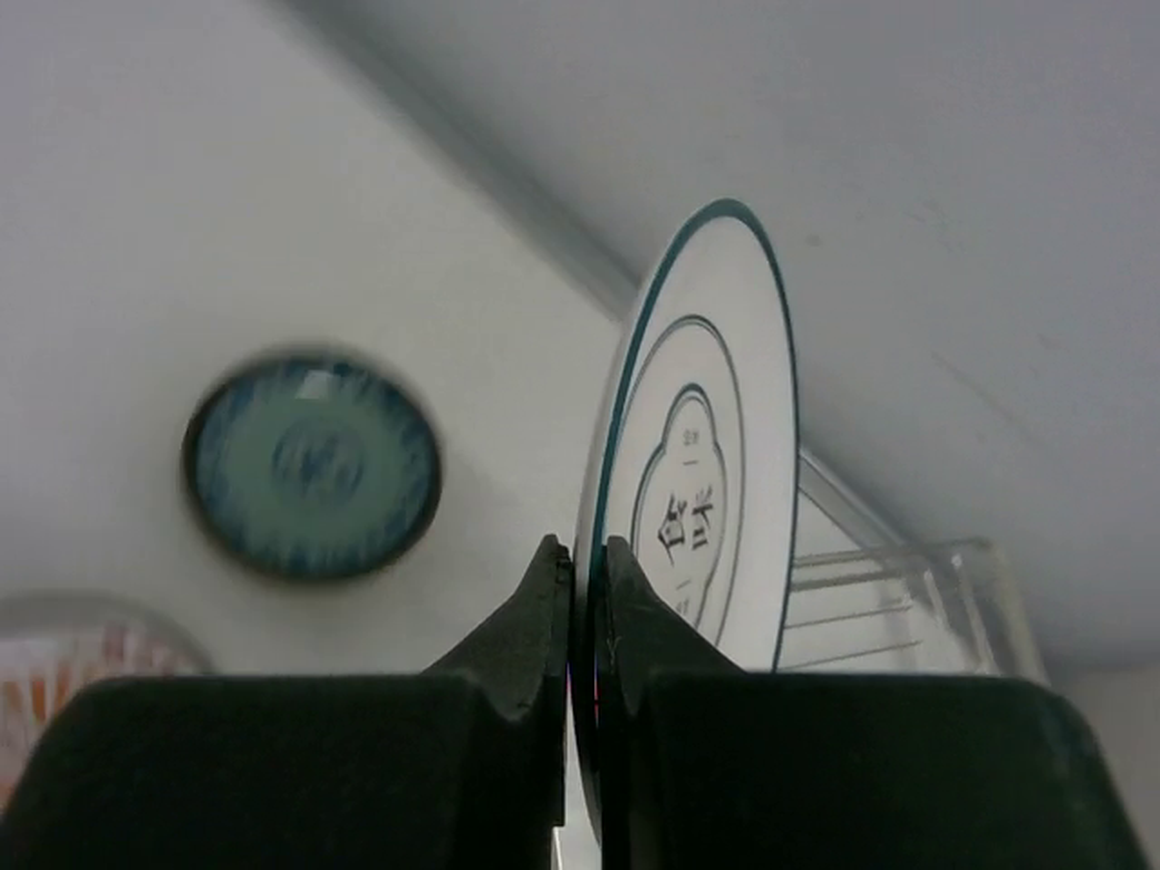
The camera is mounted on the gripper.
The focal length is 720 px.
Input: Is the strip of image to the left of the blue-patterned plate at (312, 457) wider than the strip to its right?
Output: no
Input: In a horizontally flipped, selfie-style version of this photo, is the dish rack at (932, 608) on the right or left?
Output: left
Input: If someone looks at this photo as it is, which side, left or right, should they search for the blue-patterned plate at (312, 457)?
Output: left
